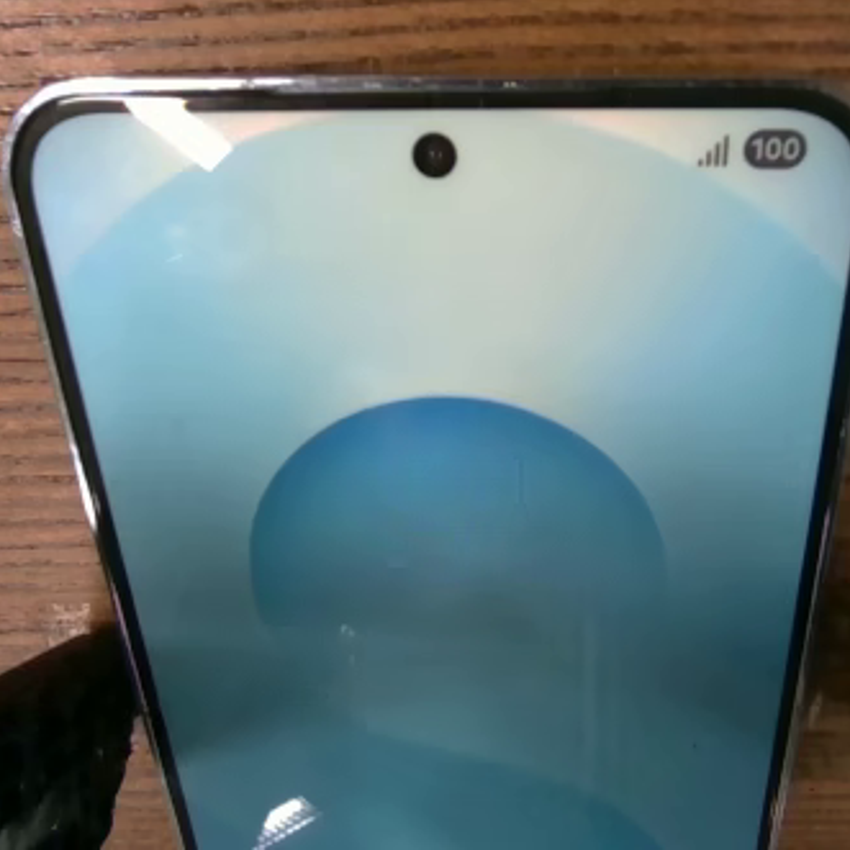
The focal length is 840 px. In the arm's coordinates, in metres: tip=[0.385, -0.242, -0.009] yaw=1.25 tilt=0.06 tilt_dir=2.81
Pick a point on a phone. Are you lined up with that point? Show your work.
Phone: at (484, 491)
Going straight down, the gripper lands at: (524, 684)
Offset right in the picture ≈ -0.004 m
Offset up in the picture ≈ 0.028 m
Picture right, in the arm's axes = (cos(yaw), sin(yaw)) = (cos(1.25), sin(1.25)) = (0.315, 0.949)
Picture up, in the arm's axes = (-sin(yaw), cos(yaw)) = (-0.949, 0.315)
Move = offset right × picture right + offset up × picture up = -0.004 × (0.315, 0.949) + 0.028 × (-0.949, 0.315) = (-0.028, 0.005) m
New position = tip + move = (0.385, -0.242) + (-0.028, 0.005) = (0.357, -0.237) m
Distance to move = √((-0.028)² + 0.005²) = 0.028 m
Lined up (within 0.02 m)? 0.028 ≥ 0.02, so no
